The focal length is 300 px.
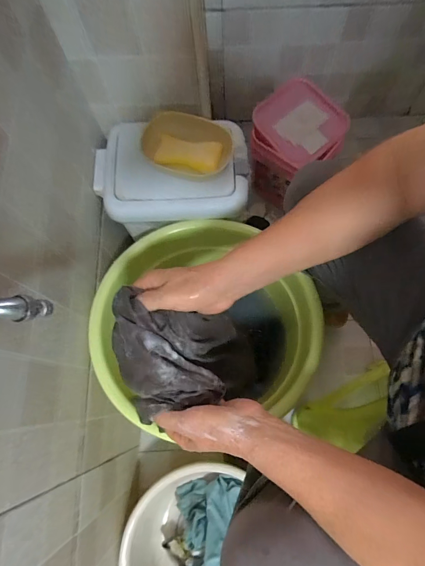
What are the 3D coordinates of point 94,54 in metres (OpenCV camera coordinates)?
(-0.171, -0.333, 0.510)

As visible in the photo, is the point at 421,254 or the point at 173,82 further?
the point at 173,82

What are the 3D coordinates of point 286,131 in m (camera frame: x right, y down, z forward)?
(0.185, -0.354, 0.763)

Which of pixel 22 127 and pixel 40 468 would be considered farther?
pixel 22 127

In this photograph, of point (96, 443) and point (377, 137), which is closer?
point (96, 443)

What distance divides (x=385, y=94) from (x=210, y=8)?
583 millimetres

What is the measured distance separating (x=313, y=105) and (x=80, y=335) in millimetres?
740

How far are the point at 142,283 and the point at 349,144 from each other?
93.1cm

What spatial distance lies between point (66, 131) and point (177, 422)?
0.471 m

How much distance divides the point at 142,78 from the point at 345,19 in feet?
1.821

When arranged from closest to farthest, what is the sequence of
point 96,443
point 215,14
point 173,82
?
point 96,443
point 173,82
point 215,14

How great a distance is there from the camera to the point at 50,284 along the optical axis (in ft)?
1.306

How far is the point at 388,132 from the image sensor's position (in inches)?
39.19

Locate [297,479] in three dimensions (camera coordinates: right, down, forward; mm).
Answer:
(76, 177, 243)

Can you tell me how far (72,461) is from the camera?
405 mm

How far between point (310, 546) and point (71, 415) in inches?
13.36

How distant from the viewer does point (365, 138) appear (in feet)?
3.224

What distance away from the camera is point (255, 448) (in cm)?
26.5

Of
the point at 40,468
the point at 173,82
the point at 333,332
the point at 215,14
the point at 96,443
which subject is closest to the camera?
the point at 40,468

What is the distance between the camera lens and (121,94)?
0.569m

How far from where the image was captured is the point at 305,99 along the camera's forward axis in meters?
0.768

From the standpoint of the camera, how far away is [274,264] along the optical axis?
0.318 metres

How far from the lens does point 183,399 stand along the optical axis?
319 millimetres
